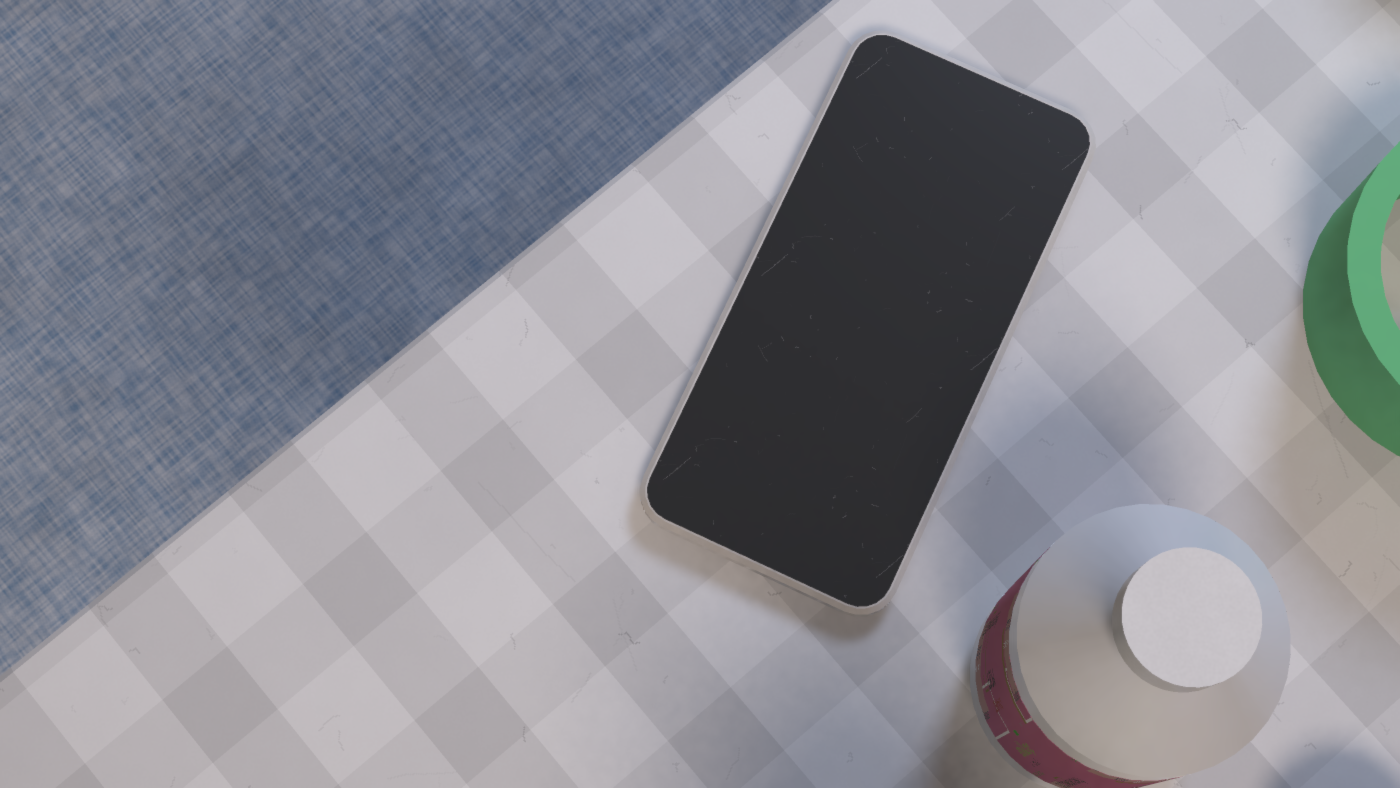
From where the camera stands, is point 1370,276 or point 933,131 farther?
point 933,131

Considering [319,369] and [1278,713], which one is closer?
[1278,713]

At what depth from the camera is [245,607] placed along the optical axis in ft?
2.145

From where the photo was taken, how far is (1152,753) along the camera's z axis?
0.536 meters

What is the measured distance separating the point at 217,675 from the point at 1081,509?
0.243 metres

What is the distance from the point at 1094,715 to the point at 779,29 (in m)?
1.074

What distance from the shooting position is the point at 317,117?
1.550 metres

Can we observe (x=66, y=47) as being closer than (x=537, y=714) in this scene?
No

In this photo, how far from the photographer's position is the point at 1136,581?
507 mm

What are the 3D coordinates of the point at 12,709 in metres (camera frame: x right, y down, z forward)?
(-0.188, 0.086, 0.648)

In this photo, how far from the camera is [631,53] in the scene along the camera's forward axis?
5.112 feet

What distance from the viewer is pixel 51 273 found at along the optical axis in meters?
1.529

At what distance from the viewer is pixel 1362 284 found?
622 mm

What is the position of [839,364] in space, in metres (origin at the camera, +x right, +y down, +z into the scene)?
(0.039, -0.008, 0.659)

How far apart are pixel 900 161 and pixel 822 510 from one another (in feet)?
0.337

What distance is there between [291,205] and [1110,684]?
1.089 meters

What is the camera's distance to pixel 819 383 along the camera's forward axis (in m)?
0.658
